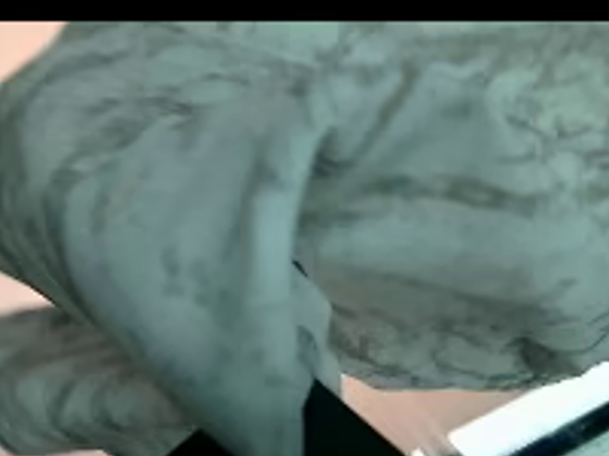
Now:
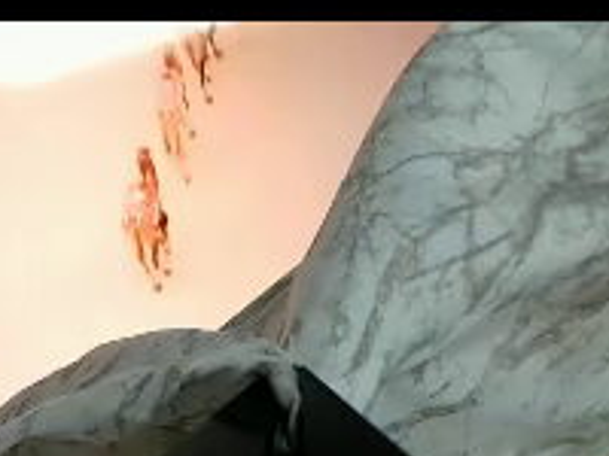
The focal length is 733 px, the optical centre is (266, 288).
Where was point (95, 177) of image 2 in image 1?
out of view
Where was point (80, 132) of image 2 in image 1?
out of view
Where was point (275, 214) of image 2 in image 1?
out of view
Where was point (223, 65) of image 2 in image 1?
out of view
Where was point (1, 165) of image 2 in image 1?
out of view
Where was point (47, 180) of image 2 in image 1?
out of view
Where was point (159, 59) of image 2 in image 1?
out of view
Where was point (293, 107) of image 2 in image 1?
out of view
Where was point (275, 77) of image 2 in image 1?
out of view
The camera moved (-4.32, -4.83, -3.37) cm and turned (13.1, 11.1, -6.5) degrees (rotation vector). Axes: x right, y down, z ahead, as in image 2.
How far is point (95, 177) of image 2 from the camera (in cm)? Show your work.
Same point in image 1: out of view, so can't triangulate
Depth: about 34.2 cm
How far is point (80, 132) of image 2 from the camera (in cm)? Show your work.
Same point in image 1: out of view, so can't triangulate
Depth: about 34.1 cm
